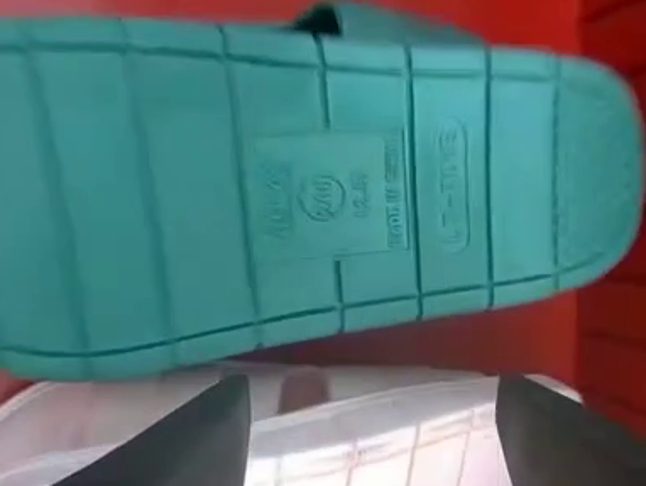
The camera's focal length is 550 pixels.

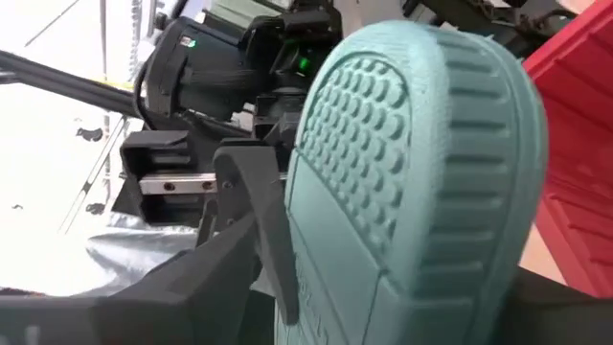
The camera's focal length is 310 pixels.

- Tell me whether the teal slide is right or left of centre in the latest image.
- right
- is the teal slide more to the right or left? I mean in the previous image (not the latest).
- left
